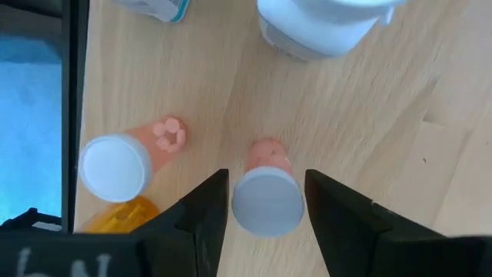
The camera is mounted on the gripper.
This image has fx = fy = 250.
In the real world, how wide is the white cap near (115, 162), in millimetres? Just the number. 27
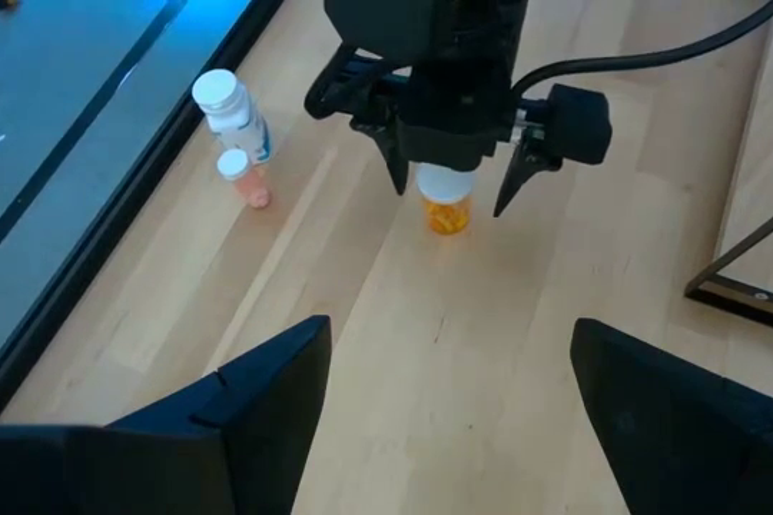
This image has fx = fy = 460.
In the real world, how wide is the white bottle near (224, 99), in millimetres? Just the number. 44
